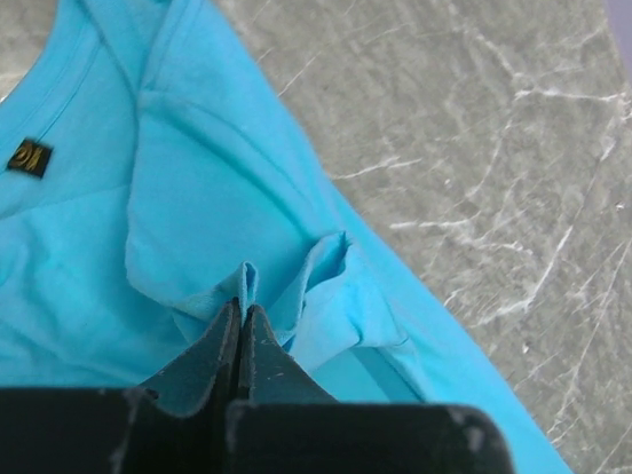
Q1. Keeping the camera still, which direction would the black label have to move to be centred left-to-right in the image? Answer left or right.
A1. Right.

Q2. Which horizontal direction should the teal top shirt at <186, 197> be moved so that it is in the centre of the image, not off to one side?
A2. Right.

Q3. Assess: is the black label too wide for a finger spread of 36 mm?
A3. No.

